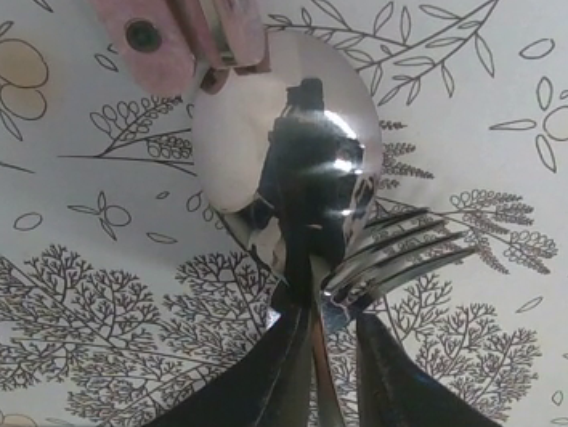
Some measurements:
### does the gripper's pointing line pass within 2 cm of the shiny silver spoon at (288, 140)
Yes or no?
No.

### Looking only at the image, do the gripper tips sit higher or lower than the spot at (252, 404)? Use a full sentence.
In the image, the gripper tips appear higher than the spot at (252, 404).

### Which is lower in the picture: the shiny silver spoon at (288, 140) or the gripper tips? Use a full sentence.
The gripper tips are lower in the picture.

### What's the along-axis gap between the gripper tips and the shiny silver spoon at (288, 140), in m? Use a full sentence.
Projected onto the approach axis, the distance from the fingertips to the shiny silver spoon at (288, 140) comes to 0.010 m.

